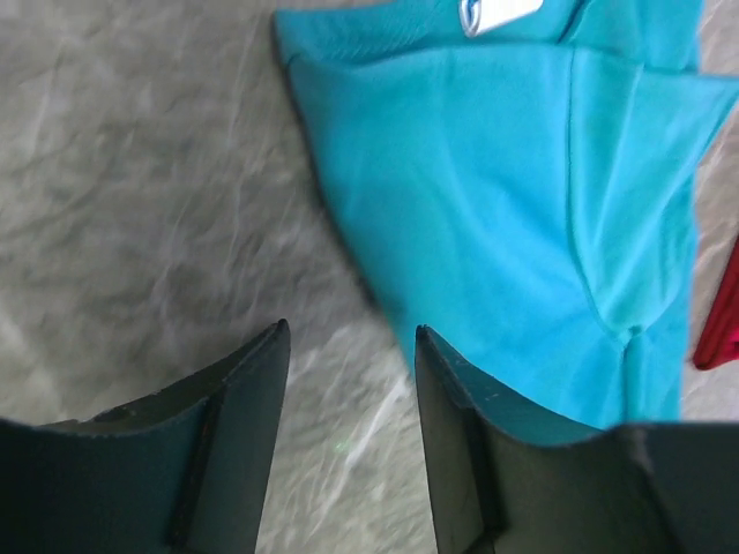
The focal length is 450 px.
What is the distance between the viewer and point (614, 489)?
0.114ft

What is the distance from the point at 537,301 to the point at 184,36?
0.172 meters

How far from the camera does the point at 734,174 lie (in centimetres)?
34.4

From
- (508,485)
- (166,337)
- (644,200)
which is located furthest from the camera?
(644,200)

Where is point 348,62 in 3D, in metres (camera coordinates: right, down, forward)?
(-0.006, -0.063, 0.131)

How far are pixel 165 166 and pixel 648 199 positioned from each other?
0.733 ft

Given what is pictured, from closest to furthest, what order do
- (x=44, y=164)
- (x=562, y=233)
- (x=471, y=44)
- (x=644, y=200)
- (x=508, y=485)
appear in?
(x=508, y=485), (x=44, y=164), (x=471, y=44), (x=562, y=233), (x=644, y=200)

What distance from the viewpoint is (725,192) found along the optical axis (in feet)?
1.131

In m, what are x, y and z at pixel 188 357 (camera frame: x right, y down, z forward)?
(-0.054, 0.023, 0.137)

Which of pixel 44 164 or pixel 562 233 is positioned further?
pixel 562 233

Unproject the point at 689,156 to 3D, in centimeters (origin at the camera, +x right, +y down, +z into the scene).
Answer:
(16.4, -6.3, 22.8)

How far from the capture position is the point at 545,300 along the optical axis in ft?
0.691

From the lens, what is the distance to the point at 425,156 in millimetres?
153

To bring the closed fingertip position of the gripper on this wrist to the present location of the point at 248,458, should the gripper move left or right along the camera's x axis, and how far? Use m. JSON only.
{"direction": "left", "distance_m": 0.021}

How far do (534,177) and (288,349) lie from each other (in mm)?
120

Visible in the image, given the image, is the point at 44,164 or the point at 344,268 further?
the point at 344,268

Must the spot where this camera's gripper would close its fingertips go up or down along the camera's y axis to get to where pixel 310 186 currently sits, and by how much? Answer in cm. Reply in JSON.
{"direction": "up", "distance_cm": 4.7}

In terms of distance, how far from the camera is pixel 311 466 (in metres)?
0.182

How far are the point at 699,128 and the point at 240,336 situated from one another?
0.789ft

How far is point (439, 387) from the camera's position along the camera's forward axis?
9.5 centimetres

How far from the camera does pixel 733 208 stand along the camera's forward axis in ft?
1.201

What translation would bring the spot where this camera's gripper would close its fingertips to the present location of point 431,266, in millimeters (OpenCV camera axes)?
(30, -23, 20)

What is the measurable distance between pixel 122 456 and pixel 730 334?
0.513 meters

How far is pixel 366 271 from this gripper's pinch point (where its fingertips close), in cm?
2.4

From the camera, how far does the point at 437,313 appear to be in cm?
17.9

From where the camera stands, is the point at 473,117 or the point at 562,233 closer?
the point at 473,117

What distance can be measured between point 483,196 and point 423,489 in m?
0.155
